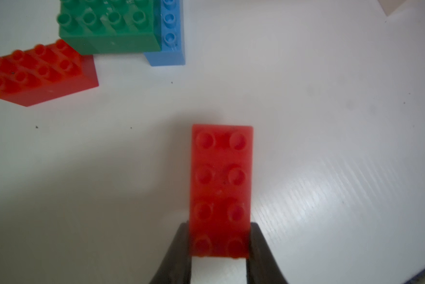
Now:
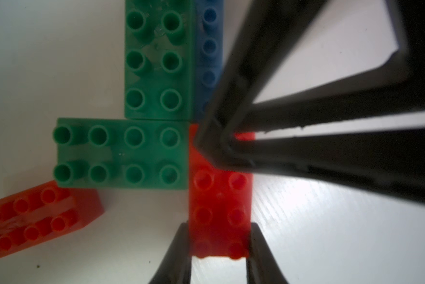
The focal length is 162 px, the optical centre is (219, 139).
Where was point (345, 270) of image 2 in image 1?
[295, 141]
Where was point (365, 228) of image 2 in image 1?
[309, 106]
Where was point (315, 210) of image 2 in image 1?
[267, 90]
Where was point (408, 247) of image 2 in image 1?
[346, 123]
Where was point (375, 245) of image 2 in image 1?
[319, 120]
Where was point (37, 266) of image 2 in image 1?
[36, 127]
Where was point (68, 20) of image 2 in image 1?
out of view
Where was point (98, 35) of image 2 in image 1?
out of view
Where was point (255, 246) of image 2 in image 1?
on the gripper
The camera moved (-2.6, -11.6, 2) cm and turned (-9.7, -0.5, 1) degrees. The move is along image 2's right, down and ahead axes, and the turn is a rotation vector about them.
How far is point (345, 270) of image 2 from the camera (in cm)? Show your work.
Same point in image 1: (295, 141)
Lens distortion: small, but non-square pixels can throw off triangulation
Depth by eye: about 12.1 cm
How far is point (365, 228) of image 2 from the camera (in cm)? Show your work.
Same point in image 1: (309, 106)
Lens distortion: small, but non-square pixels can throw off triangulation
Depth by eye: about 12.0 cm
